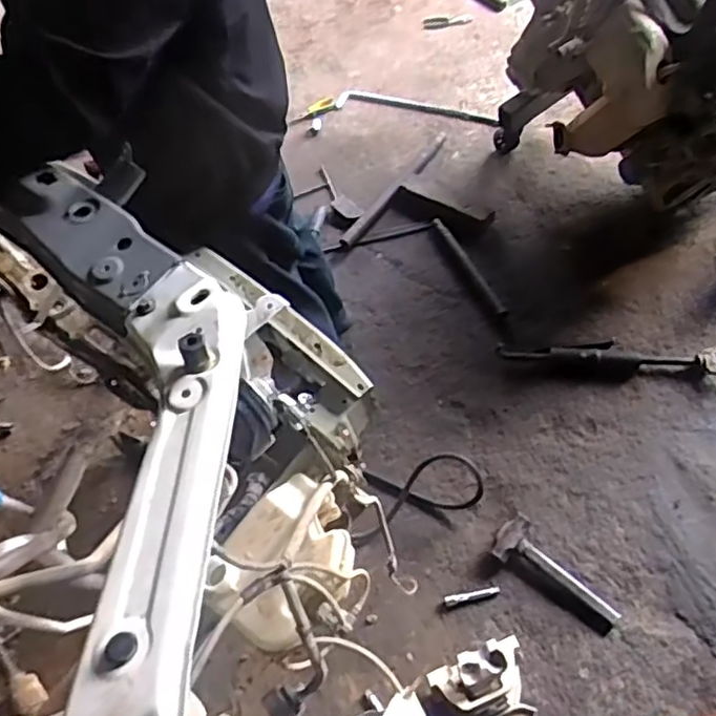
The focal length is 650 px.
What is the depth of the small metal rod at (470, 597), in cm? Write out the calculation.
Edge pixels: (441, 605), (500, 588)
Actual size ≈ 13.6 cm
Apparent size = √((500 - 441)² + (605 - 588)²) = 61 px
Depth = focal length · actual size / apparent size = 650 · 13.6 / 61 = 144.9 cm
